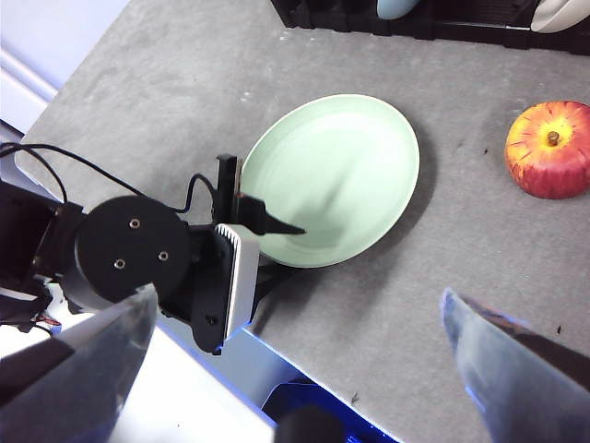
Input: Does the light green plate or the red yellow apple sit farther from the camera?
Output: The light green plate is further.
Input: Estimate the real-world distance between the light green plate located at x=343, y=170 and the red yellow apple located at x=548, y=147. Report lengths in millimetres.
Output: Close to 196 millimetres.
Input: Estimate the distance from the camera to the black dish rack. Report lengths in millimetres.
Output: I'd say 408 millimetres.
